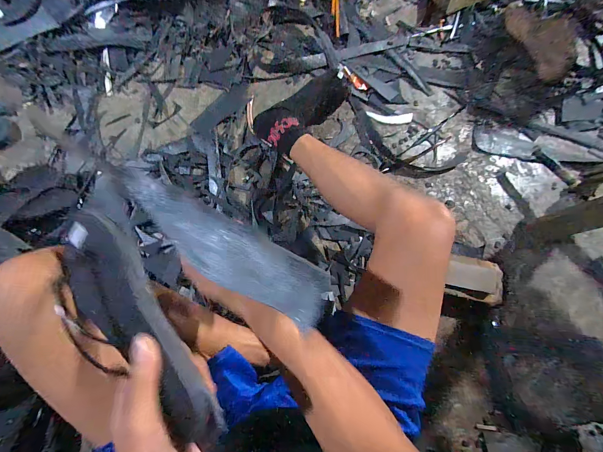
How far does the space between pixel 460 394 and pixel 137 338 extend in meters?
0.612

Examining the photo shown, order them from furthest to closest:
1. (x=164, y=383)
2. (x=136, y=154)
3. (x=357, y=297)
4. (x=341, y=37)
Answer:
(x=341, y=37) > (x=136, y=154) > (x=357, y=297) > (x=164, y=383)

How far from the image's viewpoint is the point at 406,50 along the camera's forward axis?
69.9cm

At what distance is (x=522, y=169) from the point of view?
0.652 meters

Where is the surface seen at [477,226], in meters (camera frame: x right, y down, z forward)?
(0.404, 0.002, 0.633)

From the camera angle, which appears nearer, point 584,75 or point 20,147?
point 20,147

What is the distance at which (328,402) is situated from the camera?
26.8cm

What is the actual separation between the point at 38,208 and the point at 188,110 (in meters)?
0.347

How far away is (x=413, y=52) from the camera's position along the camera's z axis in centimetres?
70.0

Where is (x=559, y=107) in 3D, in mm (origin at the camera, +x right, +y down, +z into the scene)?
(647, -297, 692)

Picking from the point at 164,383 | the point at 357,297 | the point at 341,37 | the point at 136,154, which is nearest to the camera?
the point at 164,383

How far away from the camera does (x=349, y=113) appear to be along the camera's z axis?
662 mm

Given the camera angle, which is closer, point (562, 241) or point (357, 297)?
point (357, 297)

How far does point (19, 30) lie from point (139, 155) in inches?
16.42

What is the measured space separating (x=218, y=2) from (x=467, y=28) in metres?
0.625

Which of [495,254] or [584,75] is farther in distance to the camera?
[584,75]

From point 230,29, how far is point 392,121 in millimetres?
446

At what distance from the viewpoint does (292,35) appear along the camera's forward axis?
0.686 m

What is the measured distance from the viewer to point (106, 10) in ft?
2.094

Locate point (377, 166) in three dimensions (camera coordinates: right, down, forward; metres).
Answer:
(0.180, -0.141, 0.654)

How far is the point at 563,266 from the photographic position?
607 mm

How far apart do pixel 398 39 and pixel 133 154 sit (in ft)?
2.285

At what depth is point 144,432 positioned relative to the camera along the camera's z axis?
207mm
